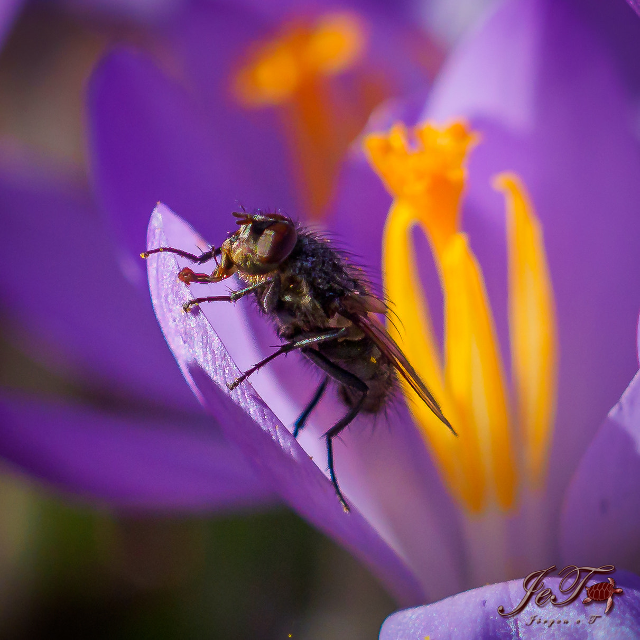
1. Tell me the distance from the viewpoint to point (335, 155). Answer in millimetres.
53
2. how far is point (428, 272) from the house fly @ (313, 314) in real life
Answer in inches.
0.4
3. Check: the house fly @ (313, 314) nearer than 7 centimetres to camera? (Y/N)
Y
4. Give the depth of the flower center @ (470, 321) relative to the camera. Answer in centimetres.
4.3
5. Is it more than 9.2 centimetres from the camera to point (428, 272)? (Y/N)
N
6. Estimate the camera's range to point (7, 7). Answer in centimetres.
4.6
